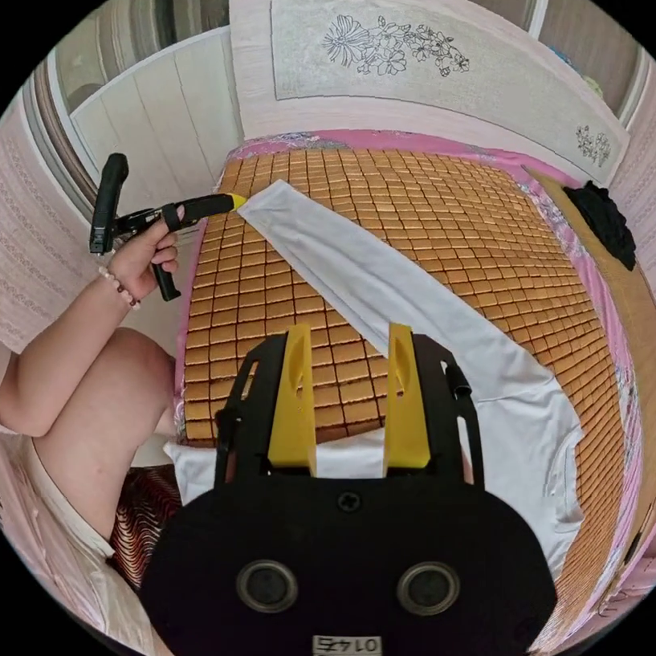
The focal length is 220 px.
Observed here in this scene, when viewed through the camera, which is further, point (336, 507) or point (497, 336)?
point (497, 336)

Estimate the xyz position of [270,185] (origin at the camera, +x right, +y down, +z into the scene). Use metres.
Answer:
(-0.129, -0.301, 0.419)

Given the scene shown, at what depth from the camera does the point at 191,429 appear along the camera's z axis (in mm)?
257

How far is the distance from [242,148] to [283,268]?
50.5cm

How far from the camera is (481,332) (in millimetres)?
293

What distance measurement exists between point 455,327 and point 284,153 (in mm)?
588

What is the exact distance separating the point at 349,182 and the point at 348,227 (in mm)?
154

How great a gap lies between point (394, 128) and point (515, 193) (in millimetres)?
468

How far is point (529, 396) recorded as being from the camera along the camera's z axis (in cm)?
24.5

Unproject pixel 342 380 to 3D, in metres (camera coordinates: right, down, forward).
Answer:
(0.017, 0.066, 0.274)

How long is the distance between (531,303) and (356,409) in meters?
0.386

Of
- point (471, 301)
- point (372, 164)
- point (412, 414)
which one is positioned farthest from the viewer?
point (372, 164)

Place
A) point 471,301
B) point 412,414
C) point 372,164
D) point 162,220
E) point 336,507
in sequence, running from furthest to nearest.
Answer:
point 372,164
point 471,301
point 162,220
point 412,414
point 336,507

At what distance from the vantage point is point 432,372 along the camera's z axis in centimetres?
8.2

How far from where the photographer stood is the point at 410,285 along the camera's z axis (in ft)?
1.066

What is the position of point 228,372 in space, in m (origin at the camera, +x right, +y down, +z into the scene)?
(-0.133, 0.058, 0.283)

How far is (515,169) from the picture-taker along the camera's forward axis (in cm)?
54.6

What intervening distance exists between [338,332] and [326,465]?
0.167 metres

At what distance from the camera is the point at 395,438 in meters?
0.063

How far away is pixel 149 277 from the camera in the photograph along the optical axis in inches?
10.39

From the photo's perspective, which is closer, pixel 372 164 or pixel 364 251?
pixel 364 251

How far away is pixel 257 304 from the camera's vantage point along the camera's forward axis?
31.9 centimetres

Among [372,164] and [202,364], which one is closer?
[202,364]
